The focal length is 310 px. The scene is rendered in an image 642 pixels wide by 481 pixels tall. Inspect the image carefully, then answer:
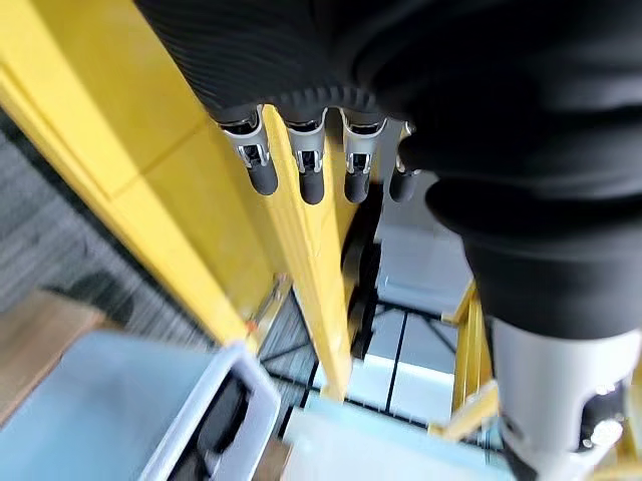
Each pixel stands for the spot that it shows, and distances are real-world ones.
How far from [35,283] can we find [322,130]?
2.421 feet

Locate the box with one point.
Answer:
(216, 396)

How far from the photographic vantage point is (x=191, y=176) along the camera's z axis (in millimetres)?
651

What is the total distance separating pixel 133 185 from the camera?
546mm

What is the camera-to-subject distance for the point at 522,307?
5.7cm

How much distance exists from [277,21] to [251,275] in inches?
37.03

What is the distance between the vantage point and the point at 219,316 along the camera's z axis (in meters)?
0.880

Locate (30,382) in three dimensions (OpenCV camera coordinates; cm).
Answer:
(-45.8, 18.9, 48.2)

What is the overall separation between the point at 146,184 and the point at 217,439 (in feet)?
1.687

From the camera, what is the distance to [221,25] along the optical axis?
0.212ft

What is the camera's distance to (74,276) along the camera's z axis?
26.42 inches

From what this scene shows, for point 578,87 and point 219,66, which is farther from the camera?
point 219,66

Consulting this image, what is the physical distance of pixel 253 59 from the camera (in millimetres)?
72

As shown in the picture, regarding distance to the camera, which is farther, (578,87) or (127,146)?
(127,146)

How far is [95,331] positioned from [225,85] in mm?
623

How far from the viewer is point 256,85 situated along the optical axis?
79mm

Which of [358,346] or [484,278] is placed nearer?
[484,278]

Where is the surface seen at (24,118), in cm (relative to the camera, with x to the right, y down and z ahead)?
(-39.2, -18.3, 40.2)
